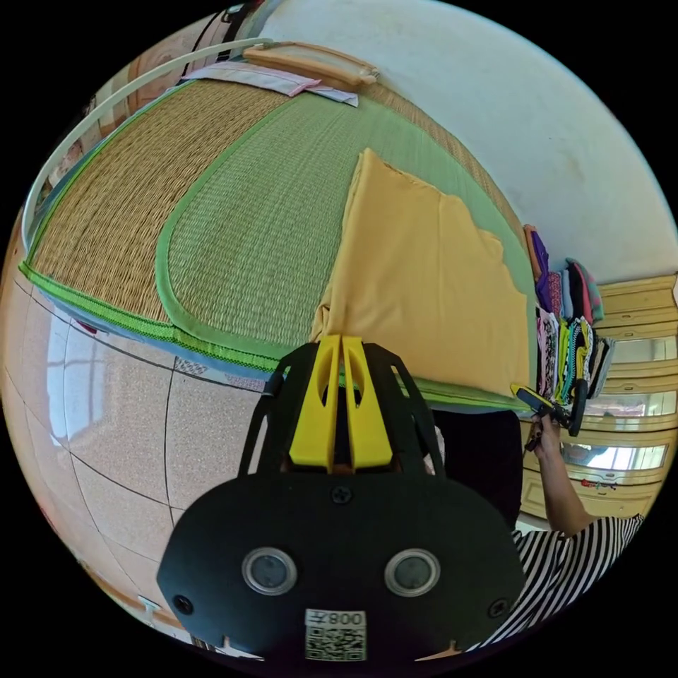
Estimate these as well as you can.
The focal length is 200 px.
Find the distance between the point at (407, 484) and the camera. I need it in centimetres. Number only. -> 4.9
Work out how far the point at (238, 497) is from the point at (222, 503). I need it in centimetres. Number only. -> 0.6
How far are the point at (407, 484) and the point at (404, 519) from each other? I need it in centimetres. Number only. -> 1.1
